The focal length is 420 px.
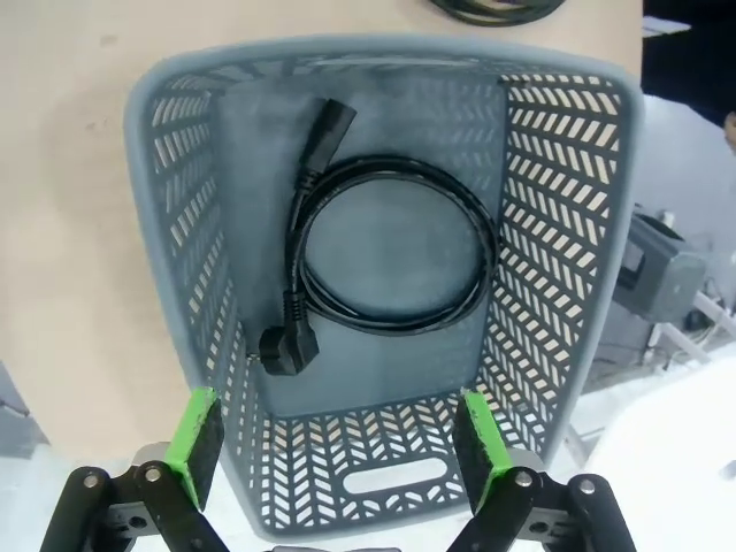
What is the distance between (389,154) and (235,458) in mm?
213

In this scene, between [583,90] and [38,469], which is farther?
[38,469]

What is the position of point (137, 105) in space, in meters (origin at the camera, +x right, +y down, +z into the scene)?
(-0.080, -0.063, 0.120)

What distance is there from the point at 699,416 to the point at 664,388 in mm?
208

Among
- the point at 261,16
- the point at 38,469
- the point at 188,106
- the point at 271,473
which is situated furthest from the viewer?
the point at 38,469

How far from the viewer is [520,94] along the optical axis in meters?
0.248

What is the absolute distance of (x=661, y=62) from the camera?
0.546m

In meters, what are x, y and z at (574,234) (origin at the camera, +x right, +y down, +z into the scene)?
(0.121, -0.031, 0.224)

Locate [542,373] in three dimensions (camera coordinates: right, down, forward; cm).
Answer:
(12.3, 6.1, 27.4)

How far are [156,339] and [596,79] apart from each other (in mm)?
344

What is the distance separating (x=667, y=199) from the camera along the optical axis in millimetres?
1378

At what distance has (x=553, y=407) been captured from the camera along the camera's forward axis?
0.863ft

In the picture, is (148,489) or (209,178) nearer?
(148,489)

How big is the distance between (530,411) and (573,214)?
0.154 meters

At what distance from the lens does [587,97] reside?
0.607 ft

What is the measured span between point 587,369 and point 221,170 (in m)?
0.263

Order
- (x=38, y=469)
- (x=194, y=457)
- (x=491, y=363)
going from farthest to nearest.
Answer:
(x=38, y=469), (x=491, y=363), (x=194, y=457)

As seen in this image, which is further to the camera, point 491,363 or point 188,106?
point 491,363

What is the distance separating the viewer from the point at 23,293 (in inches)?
10.22

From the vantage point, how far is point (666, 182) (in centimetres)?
133.6

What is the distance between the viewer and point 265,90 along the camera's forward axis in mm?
234

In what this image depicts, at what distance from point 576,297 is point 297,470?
246 mm

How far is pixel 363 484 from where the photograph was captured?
30.5 centimetres
